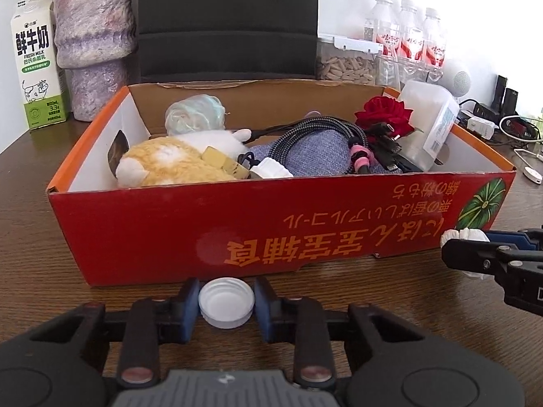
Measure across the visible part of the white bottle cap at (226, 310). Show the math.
Real size ≈ 2.7 cm
Opposite edges: (226, 277), (226, 329)
Size in the image = 329 - 277 = 52 px
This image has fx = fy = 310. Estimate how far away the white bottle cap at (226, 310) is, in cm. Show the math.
Depth = focal length · real size / size in the image = 310 · 2.7 / 52 = 16.1 cm
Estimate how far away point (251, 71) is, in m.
0.407
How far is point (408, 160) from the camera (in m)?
0.241
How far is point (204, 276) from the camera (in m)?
0.175
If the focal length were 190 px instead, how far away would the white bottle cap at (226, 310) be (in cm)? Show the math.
Depth = focal length · real size / size in the image = 190 · 2.7 / 52 = 9.9 cm
